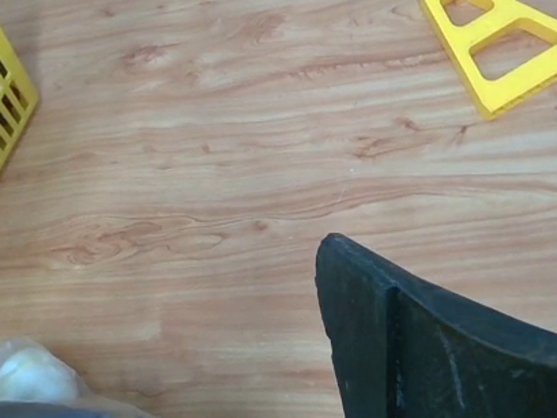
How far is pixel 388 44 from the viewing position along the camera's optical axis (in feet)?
1.682

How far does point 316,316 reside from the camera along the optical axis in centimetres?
43.6

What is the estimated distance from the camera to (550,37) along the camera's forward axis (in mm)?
488

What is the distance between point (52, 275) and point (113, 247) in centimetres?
5.7

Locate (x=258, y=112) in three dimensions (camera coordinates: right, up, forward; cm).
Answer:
(-1.9, 8.2, 50.1)

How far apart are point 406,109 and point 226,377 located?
9.86 inches

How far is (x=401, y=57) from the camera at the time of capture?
506mm

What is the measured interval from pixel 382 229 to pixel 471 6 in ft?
0.685

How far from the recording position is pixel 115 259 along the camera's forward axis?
46.4cm

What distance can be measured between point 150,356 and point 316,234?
15.4 cm

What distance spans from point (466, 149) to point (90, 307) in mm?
313

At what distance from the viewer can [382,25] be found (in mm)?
520

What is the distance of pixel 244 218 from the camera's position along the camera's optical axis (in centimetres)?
46.8

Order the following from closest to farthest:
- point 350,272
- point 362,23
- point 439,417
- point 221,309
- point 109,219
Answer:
point 439,417
point 350,272
point 221,309
point 109,219
point 362,23

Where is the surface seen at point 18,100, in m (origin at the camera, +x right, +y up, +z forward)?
(-0.236, 0.099, 0.495)

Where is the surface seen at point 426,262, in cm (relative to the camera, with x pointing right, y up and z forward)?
(10.1, -3.7, 44.3)

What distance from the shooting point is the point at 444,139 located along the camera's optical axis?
475 millimetres

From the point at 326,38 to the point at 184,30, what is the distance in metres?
0.133

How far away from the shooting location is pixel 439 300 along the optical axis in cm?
10.3

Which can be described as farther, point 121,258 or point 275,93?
point 275,93

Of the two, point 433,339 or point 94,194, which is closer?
point 433,339

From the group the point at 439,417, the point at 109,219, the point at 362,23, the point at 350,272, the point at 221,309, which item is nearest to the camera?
the point at 439,417

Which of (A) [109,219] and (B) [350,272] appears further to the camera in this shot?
(A) [109,219]
